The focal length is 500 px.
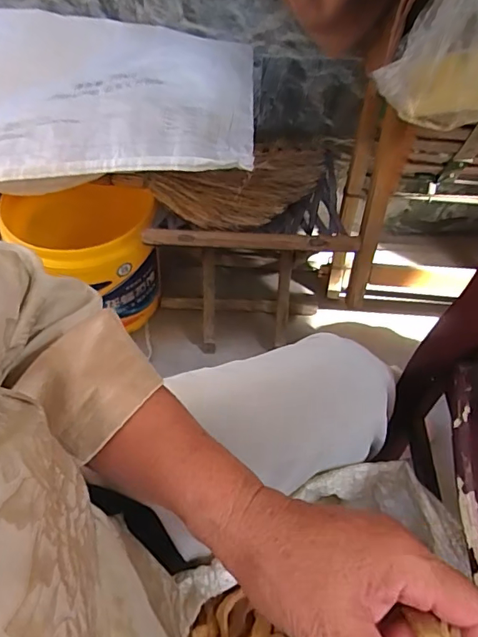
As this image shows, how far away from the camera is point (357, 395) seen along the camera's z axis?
0.437 m

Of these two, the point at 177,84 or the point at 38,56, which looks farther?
the point at 38,56

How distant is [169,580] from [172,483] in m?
0.147

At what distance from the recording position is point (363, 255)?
825 millimetres

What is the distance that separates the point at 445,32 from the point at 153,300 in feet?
2.151

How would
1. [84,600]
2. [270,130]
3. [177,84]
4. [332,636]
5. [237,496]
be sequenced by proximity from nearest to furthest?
1. [84,600]
2. [332,636]
3. [237,496]
4. [177,84]
5. [270,130]

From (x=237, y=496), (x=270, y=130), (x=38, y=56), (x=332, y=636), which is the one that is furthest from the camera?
(x=270, y=130)

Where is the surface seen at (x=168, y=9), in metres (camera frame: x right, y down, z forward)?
(-0.114, -0.502, 0.790)

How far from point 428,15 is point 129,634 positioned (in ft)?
2.151

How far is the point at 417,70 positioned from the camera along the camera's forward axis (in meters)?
0.595

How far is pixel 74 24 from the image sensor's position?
0.808 metres

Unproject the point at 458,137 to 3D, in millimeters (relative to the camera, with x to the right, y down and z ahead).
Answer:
(352, -291, 789)

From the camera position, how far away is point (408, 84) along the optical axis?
61.2cm

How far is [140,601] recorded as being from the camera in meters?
0.277

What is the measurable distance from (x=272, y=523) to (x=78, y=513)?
9.3cm

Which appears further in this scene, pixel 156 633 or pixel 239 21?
pixel 239 21

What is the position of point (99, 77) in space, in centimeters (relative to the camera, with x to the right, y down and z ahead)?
(-22.0, -38.0, 77.3)

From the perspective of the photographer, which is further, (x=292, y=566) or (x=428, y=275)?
(x=428, y=275)

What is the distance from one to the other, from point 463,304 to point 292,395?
0.176 m

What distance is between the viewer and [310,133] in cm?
96.3

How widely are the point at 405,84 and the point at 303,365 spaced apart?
0.403 metres

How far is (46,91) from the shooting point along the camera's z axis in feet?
2.596

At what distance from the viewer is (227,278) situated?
104.6 centimetres
